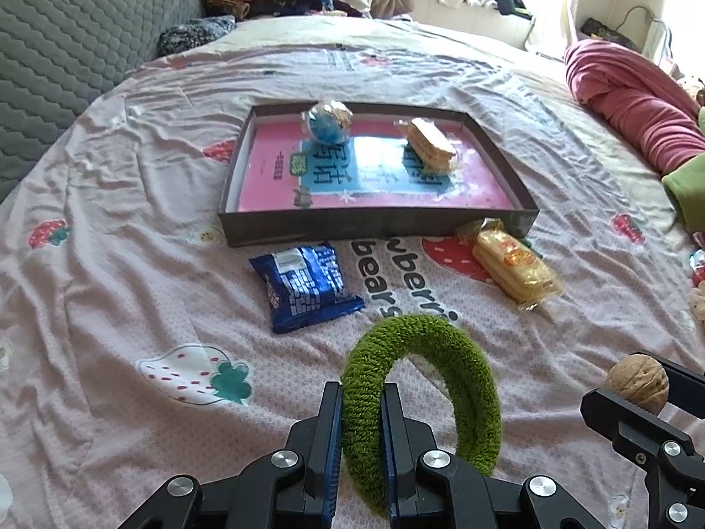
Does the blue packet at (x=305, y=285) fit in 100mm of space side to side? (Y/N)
Y
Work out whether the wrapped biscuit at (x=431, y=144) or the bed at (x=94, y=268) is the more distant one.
the wrapped biscuit
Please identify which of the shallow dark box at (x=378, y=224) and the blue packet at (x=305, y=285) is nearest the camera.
the blue packet
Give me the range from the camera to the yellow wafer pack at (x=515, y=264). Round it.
about 26cm
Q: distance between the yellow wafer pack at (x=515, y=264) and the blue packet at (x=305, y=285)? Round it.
about 17cm
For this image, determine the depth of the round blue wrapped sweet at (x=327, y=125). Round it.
about 34cm
